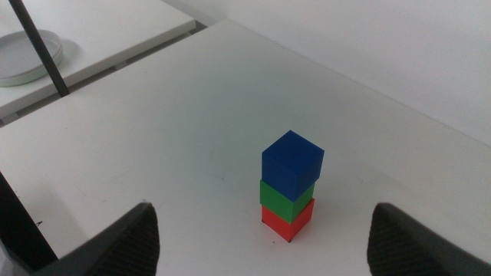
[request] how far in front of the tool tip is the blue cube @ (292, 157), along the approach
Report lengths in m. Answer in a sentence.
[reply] The remaining forward travel before the fingers are even with the blue cube @ (292, 157) is 0.240 m.
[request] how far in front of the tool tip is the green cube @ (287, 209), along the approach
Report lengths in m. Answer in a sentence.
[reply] The remaining forward travel before the fingers are even with the green cube @ (287, 209) is 0.258 m.
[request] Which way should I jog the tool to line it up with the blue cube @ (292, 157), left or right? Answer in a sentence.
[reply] With the gripper as reference, the blue cube @ (292, 157) sits to the right.
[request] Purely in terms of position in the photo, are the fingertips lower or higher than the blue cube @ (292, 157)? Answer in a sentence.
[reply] In the photo, the fingertips appear lower than the blue cube @ (292, 157).
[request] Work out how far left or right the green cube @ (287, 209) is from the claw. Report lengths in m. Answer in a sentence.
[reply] Laterally, the green cube @ (287, 209) lies away from the gripper tips by 0.042 m to the right.
